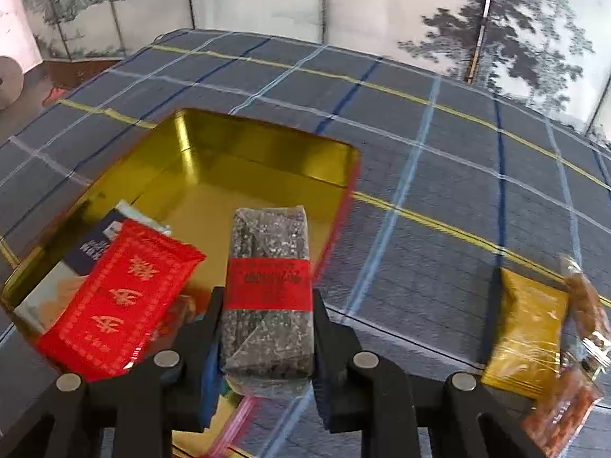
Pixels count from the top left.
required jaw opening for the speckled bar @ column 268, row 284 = 1.0 inches.
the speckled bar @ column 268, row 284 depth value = 3.9 inches.
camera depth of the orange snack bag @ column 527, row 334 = 6.3 inches.
